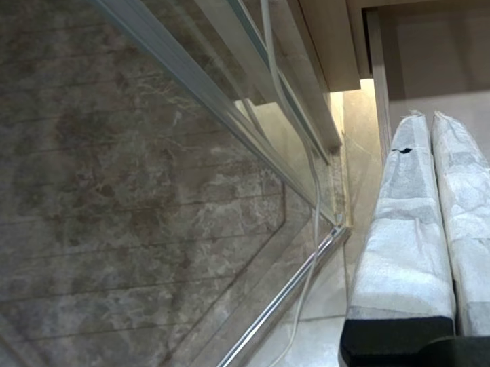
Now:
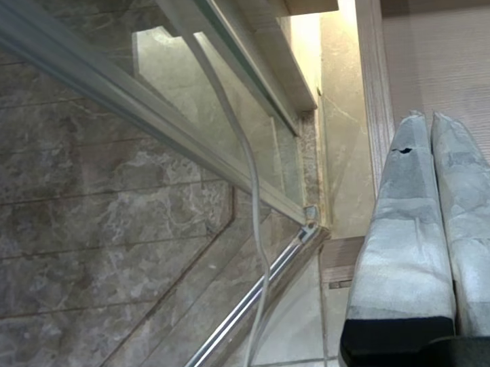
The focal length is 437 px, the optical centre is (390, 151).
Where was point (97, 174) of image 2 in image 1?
[189, 189]
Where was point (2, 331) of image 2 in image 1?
[133, 295]
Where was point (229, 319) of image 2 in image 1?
[285, 288]
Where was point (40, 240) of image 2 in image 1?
[153, 235]
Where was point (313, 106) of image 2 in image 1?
[339, 143]
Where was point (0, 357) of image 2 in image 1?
[133, 312]
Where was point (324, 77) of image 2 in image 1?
[345, 121]
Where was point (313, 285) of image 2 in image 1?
[340, 266]
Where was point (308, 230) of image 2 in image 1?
[337, 229]
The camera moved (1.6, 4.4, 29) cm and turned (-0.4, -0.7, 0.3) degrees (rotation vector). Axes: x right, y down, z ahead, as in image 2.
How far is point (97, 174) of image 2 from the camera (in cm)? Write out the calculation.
In image 1: (189, 189)
Lens distortion: small
With the camera's turn undone = (189, 189) rotated by (0.4, 0.7, -0.3) degrees = (196, 187)
Shift in x = 196 - 97 = 99 px
Pixels from centre = 196 - 390 = -194 px
Depth = (focal length * move right - pixels from centre * move ahead) / shift = (437 * 1.6 - (-194) * 29) / 99 = (699.2 - (-5626)) / 99 = 6325.2 / 99 = 63.9 cm
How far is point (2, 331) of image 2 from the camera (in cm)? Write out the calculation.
In image 1: (133, 295)
Lens distortion: small
With the camera's turn undone = (133, 295) rotated by (0.4, 0.7, -0.3) degrees = (141, 292)
Shift in x = 141 - 2 = 139 px
Pixels from centre = 141 - 390 = -249 px
Depth = (focal length * move right - pixels from centre * move ahead) / shift = (437 * 1.6 - (-249) * 29) / 139 = (699.2 - (-7221)) / 139 = 7920.2 / 139 = 57.0 cm
